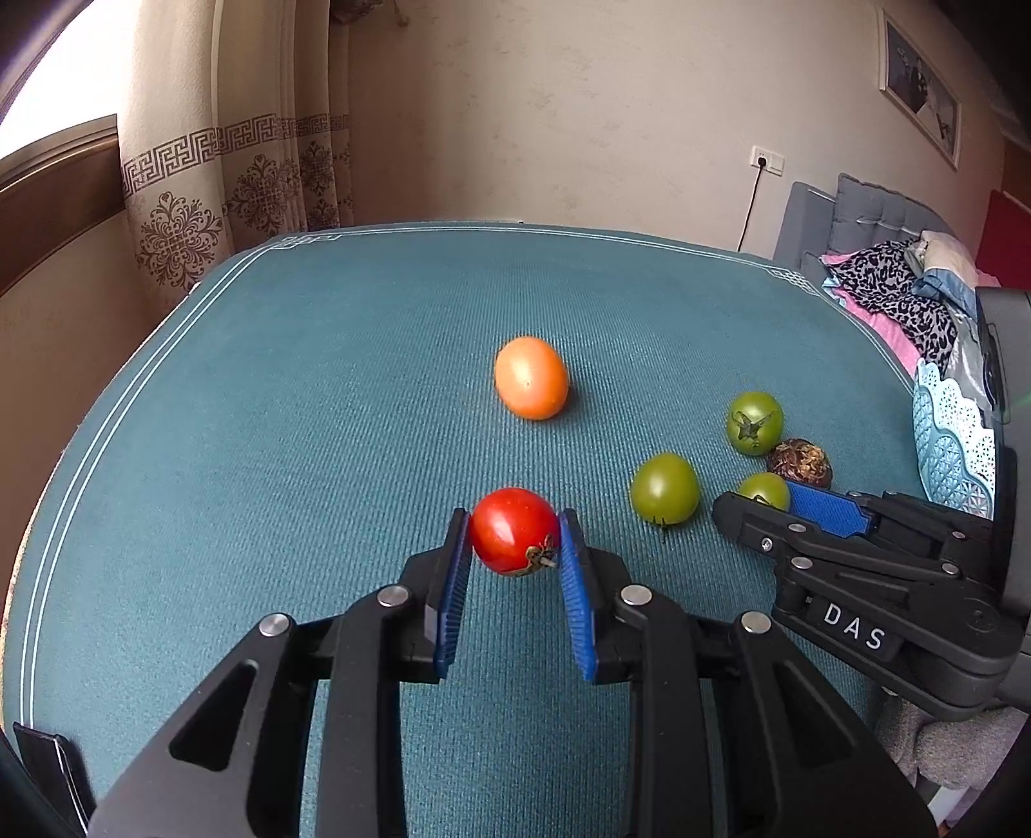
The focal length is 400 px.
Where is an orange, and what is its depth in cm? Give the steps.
Position in the image: (531, 380)
Endpoints: (531, 336), (531, 419)
Size in pixels = 419 - 336 = 83 px
Actual size ~ 4.0 cm
Depth = focal length * actual size / size in pixels = 400 * 4.0 / 83 = 19.3 cm
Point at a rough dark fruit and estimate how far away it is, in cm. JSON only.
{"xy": [799, 461], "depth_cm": 16.3}
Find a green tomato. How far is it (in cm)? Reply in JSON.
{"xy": [664, 490], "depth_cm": 14.6}
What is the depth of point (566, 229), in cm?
43.7
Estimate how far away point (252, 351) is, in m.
0.221
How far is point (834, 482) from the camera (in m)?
0.180
